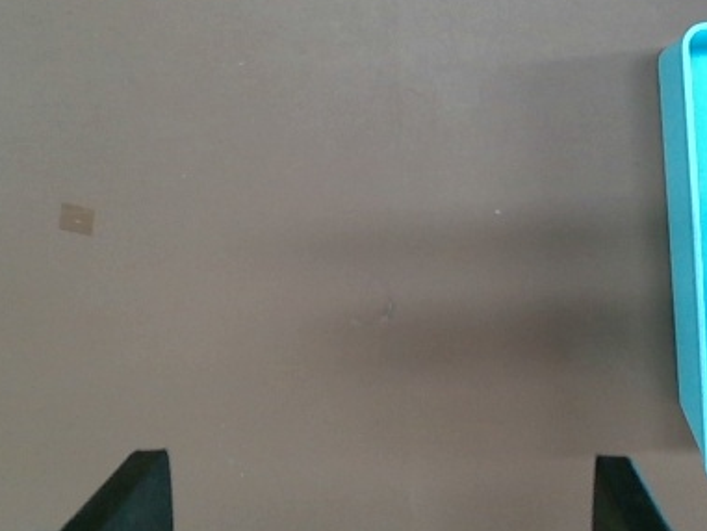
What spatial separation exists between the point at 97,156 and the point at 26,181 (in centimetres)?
6.6

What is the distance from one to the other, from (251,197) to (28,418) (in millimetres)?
289

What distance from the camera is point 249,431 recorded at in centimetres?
65.0

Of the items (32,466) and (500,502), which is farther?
(32,466)

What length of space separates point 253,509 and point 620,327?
1.179ft

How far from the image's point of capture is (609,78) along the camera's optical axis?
20.94 inches

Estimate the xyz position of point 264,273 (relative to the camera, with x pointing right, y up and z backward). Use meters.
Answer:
(-0.073, -0.006, -0.614)

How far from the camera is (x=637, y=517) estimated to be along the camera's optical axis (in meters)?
0.120

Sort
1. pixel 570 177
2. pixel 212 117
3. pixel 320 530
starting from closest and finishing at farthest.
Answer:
pixel 570 177 → pixel 212 117 → pixel 320 530

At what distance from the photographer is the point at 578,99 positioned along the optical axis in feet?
1.770

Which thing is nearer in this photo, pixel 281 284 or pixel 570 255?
pixel 570 255

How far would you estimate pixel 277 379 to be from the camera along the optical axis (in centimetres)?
63.5

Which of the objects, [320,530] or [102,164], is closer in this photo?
[102,164]

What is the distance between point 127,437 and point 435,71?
0.416 m

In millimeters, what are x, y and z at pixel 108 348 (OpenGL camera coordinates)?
(-209, -70, -653)

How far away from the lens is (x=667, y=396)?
0.582 metres

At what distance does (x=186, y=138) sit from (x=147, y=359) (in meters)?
0.195

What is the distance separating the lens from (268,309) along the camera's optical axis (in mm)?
621

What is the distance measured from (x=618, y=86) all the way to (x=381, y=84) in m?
0.186

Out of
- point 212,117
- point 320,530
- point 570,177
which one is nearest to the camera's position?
point 570,177

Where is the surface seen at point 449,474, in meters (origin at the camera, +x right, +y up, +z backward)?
(0.085, -0.180, -0.629)

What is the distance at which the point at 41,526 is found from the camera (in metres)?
0.704

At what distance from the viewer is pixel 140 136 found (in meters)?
0.604
